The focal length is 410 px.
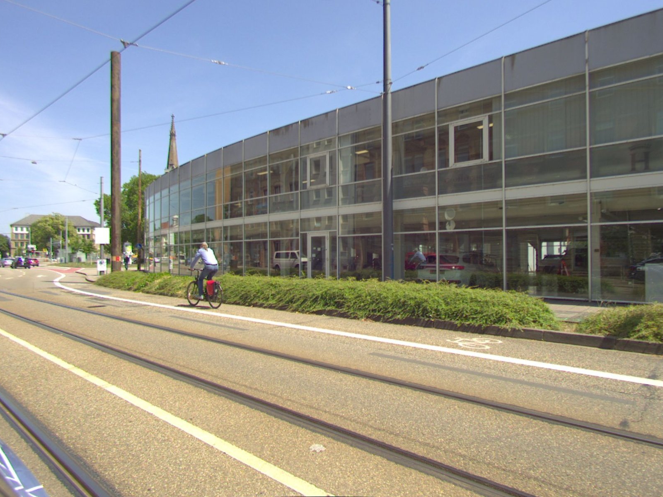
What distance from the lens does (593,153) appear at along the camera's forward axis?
10895mm

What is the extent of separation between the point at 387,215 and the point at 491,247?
28.5m

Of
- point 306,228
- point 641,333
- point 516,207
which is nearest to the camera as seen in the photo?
point 641,333

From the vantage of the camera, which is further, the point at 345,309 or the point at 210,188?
the point at 210,188

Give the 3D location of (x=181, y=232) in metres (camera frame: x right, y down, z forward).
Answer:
(-9.61, -1.00, 26.38)

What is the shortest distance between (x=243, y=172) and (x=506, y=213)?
13.1m

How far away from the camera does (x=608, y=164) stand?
1065 centimetres

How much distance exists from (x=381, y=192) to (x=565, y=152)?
5.93m

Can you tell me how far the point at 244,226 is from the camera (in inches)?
821

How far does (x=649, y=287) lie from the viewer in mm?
10330

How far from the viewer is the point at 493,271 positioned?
16035mm

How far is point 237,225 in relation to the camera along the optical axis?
21157 mm

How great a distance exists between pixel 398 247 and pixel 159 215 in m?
26.4

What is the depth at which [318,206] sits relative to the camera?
1729cm

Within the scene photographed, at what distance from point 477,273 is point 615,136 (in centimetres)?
577

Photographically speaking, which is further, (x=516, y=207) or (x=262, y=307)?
(x=516, y=207)

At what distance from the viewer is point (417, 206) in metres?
14.1

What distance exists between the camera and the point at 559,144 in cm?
1151

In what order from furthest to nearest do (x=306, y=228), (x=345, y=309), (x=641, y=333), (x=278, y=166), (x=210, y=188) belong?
1. (x=210, y=188)
2. (x=278, y=166)
3. (x=306, y=228)
4. (x=345, y=309)
5. (x=641, y=333)

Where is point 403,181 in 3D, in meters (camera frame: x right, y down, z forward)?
(2.56, -2.32, 14.72)

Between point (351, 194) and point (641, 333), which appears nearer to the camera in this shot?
point (641, 333)

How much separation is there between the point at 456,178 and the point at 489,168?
103 cm

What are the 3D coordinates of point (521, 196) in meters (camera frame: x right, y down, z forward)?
(5.47, -1.44, 11.95)
